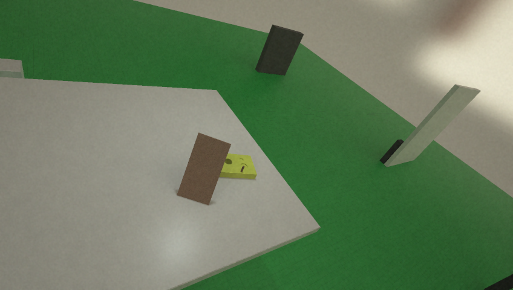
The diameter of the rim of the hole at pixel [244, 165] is 2.7 cm.
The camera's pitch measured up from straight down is 56°.
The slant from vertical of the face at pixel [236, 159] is 89°.
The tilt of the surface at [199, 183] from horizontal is 65°.
